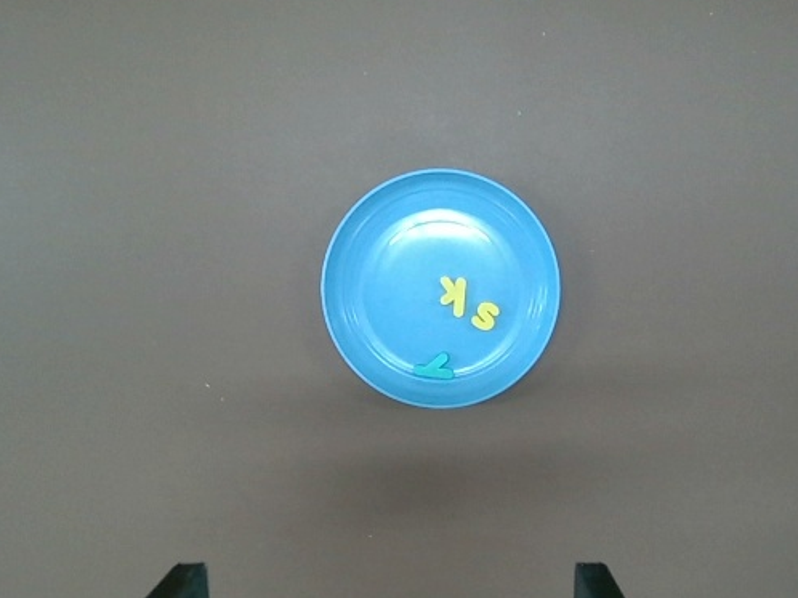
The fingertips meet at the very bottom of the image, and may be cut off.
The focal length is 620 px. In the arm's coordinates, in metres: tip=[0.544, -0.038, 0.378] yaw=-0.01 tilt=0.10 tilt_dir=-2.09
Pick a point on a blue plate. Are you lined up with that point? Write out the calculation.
Blue plate: pixel (439, 278)
Going straight down, the gripper lands at: (441, 339)
Error right in the picture ≈ -0.001 m
Error up in the picture ≈ 0.053 m
Picture right, in the arm's axes = (cos(yaw), sin(yaw)) = (cos(-0.01), sin(-0.01)) = (1.000, -0.010)
Picture up, in the arm's axes = (-sin(yaw), cos(yaw)) = (0.010, 1.000)
Move = error right × picture right + error up × picture up = -0.001 × (1.000, -0.010) + 0.053 × (0.010, 1.000) = (0.000, 0.053) m
New position = tip + move = (0.544, -0.038) + (0.000, 0.053) = (0.544, 0.015) m
Length of the move = √(0.000² + 0.053²) = 0.053 m
Lined up (within 0.02 m)? 0.053 ≥ 0.02, so no
